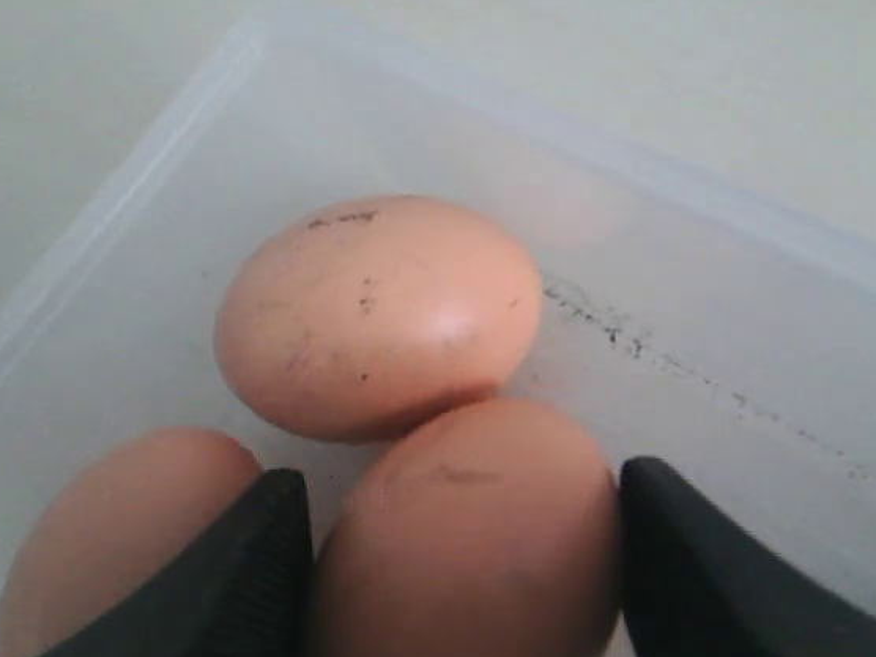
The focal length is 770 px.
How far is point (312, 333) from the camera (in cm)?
11.6
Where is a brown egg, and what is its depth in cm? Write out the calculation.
Location: (385, 312)
Edge pixels: (227, 381), (525, 250)
Size in pixels = sqrt((525 - 227)^2 + (381 - 250)^2) = 326 px
Actual size ≈ 5.2 cm
Distance from the camera = focal length * actual size / size in pixels = 770 * 5.2 / 326 = 12.3 cm
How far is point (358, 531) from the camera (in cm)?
10.5
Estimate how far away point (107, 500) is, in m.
0.120
